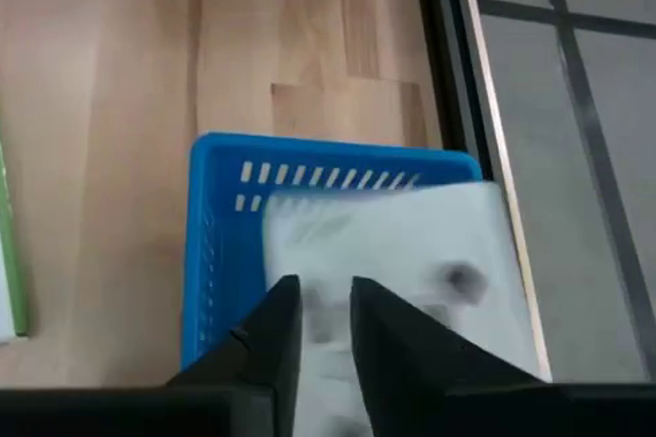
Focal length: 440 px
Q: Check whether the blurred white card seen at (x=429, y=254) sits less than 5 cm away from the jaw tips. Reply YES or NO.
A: NO.
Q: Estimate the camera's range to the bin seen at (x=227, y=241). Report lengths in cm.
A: 19.7 cm.
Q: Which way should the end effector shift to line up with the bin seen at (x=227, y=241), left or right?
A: Left.
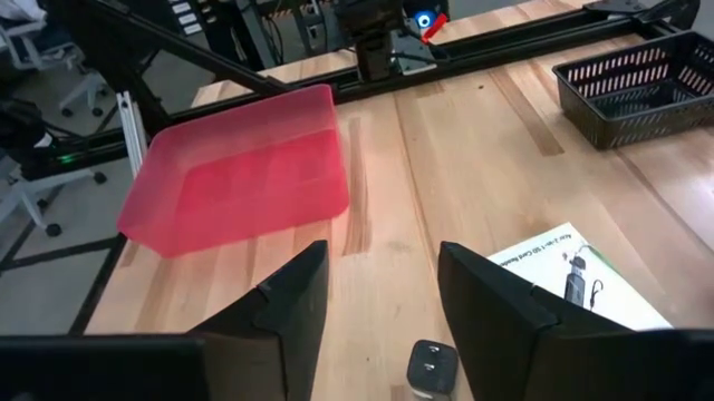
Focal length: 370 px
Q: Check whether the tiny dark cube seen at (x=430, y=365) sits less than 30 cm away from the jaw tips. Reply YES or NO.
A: YES.
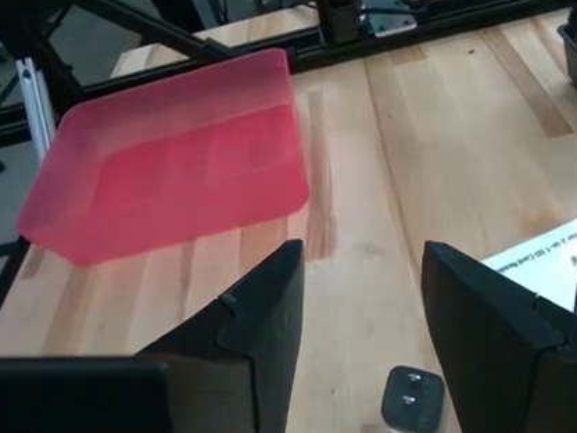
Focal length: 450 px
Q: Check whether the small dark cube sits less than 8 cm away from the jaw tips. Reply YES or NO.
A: NO.
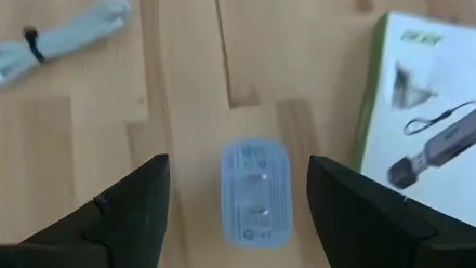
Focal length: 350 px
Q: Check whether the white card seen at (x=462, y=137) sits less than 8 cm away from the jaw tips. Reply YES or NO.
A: NO.
